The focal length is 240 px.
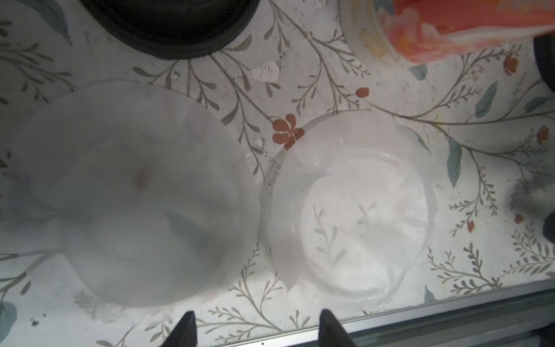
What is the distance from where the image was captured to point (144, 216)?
4.53 inches

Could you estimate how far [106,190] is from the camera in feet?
0.356

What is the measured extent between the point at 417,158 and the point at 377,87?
0.050 meters

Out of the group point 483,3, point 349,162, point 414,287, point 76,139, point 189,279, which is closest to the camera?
point 483,3

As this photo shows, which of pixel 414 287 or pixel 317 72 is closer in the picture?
pixel 317 72

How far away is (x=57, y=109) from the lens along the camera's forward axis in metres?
0.099

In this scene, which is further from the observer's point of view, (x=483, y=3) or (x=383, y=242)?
(x=383, y=242)

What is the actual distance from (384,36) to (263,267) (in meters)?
0.124

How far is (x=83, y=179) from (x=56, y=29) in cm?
6.0

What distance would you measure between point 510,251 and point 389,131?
0.463 feet

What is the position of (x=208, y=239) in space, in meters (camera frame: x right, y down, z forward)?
(-0.038, 0.033, 0.127)

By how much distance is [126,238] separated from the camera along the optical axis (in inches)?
4.48

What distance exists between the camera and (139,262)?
11.7 cm

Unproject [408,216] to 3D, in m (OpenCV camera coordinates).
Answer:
(0.083, 0.027, 0.165)

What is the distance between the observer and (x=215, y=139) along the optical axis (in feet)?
0.398

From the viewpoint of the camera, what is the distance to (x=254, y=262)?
0.136m

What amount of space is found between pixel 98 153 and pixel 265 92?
8.5 cm

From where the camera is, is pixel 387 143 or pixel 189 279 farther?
pixel 387 143

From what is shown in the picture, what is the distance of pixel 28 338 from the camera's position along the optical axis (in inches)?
4.14

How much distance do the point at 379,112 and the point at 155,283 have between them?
6.06 inches

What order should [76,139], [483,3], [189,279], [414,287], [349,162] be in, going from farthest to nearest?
[414,287] > [349,162] > [189,279] > [76,139] > [483,3]

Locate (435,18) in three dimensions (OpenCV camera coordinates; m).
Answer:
(0.055, -0.051, 0.095)

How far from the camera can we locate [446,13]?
3.57 inches
